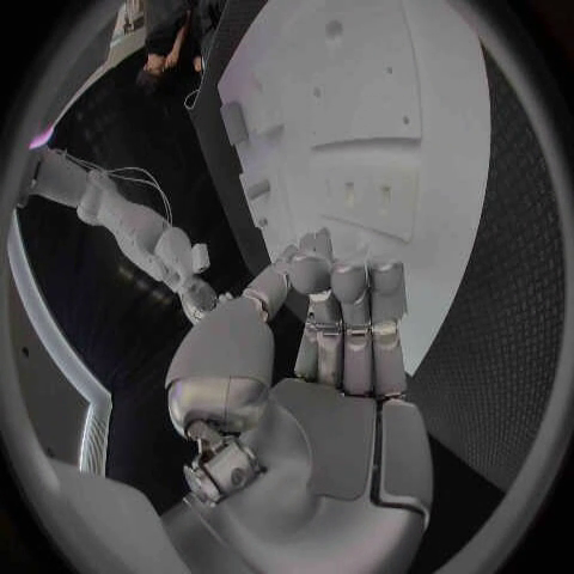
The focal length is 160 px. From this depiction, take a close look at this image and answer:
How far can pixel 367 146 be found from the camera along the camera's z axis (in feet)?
0.358

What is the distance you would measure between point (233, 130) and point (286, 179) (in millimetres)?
117

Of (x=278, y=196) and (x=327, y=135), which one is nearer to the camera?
(x=327, y=135)

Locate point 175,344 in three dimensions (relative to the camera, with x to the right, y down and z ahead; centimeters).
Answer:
(-90.2, 36.6, 105.2)

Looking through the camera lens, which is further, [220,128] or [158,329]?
[158,329]

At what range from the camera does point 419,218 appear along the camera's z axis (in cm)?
10.4

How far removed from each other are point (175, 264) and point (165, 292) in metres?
1.075

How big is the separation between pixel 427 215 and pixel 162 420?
4.174 ft

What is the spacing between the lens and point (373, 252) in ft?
0.527

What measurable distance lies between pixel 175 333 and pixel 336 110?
1509 mm

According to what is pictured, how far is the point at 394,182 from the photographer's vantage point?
0.102 metres

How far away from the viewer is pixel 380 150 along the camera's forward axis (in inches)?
4.01

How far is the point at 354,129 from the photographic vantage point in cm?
10.3

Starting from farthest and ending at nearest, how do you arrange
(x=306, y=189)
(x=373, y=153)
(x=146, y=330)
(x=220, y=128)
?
(x=146, y=330)
(x=220, y=128)
(x=306, y=189)
(x=373, y=153)

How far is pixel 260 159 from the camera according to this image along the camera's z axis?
9.43 inches

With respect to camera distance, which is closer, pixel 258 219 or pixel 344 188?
pixel 344 188

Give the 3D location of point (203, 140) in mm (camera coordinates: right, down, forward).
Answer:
(-297, -402, 424)

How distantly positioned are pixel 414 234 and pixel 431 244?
0.64 inches

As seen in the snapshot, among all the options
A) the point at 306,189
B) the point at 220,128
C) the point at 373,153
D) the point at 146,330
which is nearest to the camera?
the point at 373,153

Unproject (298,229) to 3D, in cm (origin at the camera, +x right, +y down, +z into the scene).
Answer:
(1.3, -7.4, 25.4)

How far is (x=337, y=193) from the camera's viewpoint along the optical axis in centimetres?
15.3

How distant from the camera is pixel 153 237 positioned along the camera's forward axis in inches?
10.54

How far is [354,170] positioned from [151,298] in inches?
56.31
